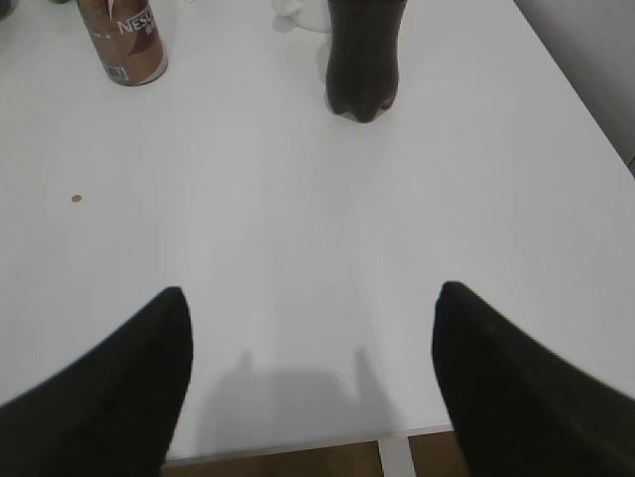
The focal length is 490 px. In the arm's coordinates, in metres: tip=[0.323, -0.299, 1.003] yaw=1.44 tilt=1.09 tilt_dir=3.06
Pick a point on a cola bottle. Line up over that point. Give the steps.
Cola bottle: pixel (362, 74)
Spot straight below the gripper: (339, 472)
Error right in the image: about 0.031 m
Error up in the image: about 0.264 m
Image right, in the arm's axes = (cos(yaw), sin(yaw)) = (cos(1.44), sin(1.44)) = (0.130, 0.991)
Image up, in the arm's axes = (-sin(yaw), cos(yaw)) = (-0.991, 0.130)
Move = error right * image right + error up * image up = 0.031 * (0.130, 0.991) + 0.264 * (-0.991, 0.130) = (-0.258, 0.065) m
New position = tip + move = (0.323, -0.299) + (-0.258, 0.065) = (0.065, -0.234) m
Length of the move = sqrt((-0.258)^2 + 0.065^2) = 0.266 m
Lined up to begin with (within 0.02 m)? 0.266 >= 0.02, so no
